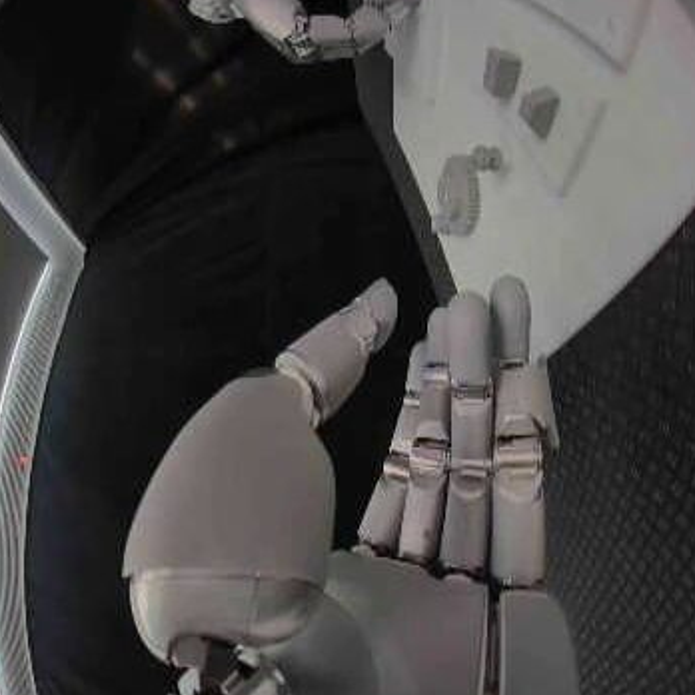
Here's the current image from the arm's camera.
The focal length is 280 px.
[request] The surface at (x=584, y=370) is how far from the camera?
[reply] 115 millimetres
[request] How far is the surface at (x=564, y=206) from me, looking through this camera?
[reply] 111 millimetres
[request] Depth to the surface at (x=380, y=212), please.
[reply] 1088 millimetres
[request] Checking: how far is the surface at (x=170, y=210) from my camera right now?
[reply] 1398 millimetres
